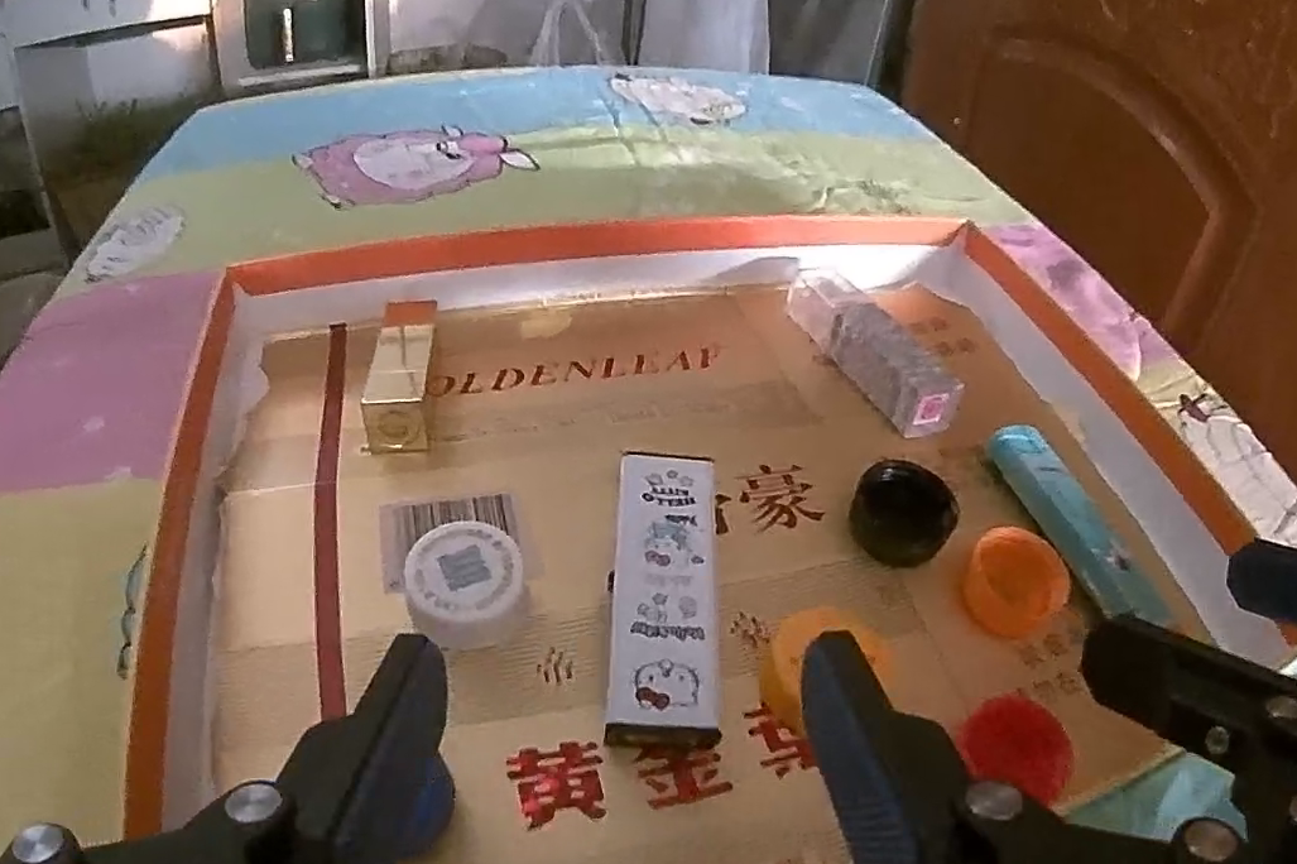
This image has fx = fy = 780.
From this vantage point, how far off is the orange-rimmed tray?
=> 7.0in
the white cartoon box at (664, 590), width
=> 1.0in
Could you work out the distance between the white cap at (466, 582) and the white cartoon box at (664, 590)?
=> 1.8in
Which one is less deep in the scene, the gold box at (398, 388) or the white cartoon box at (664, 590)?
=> the white cartoon box
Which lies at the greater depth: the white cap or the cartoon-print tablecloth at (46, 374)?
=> the cartoon-print tablecloth
